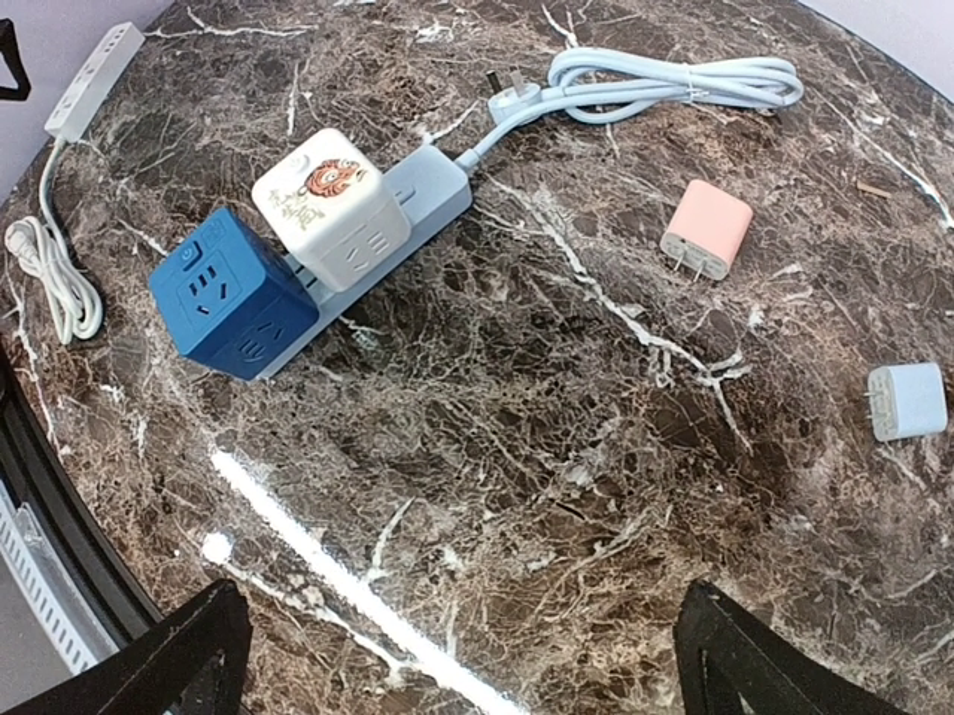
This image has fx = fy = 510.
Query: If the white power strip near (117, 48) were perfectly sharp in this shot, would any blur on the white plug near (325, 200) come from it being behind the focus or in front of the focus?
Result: in front of the focus
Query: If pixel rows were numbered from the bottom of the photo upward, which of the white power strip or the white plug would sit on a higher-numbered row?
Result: the white power strip
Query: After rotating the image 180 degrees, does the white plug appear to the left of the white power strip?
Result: yes
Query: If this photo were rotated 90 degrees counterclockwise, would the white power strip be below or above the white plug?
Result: below
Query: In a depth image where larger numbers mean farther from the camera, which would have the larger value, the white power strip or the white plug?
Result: the white power strip
